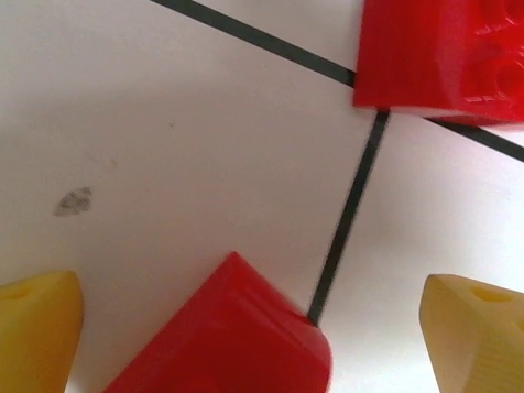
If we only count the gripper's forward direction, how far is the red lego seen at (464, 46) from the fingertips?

About 2.6 cm

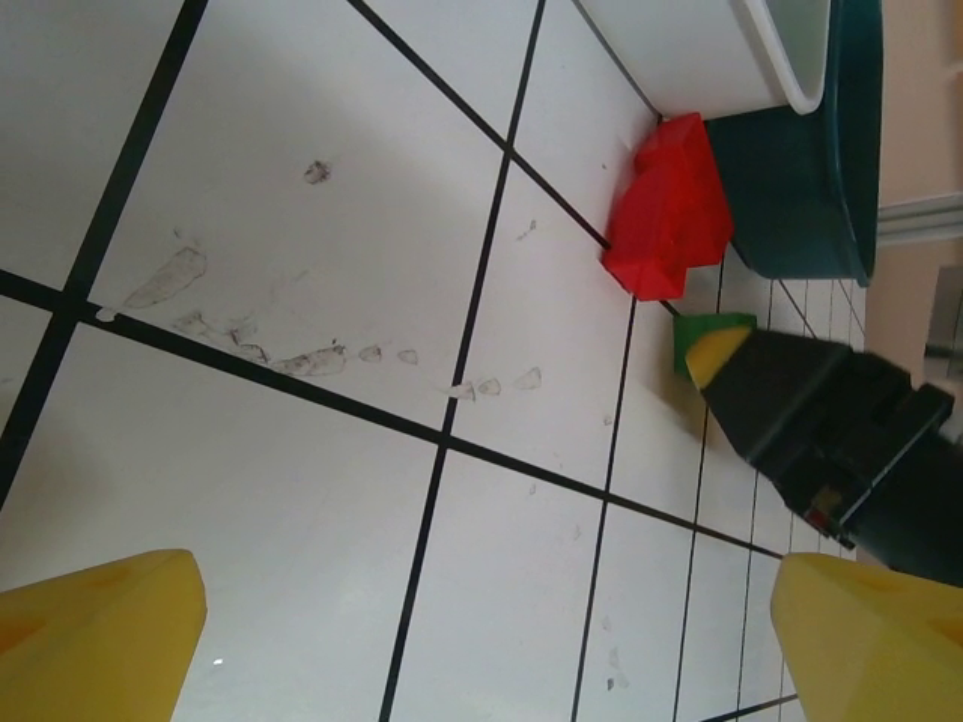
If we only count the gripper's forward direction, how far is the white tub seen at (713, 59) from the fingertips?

About 19.6 cm

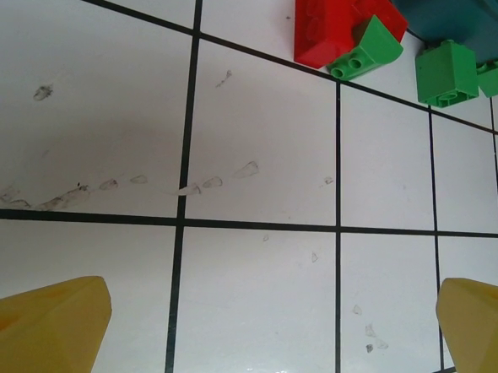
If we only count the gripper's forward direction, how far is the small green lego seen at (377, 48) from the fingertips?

About 14.8 cm

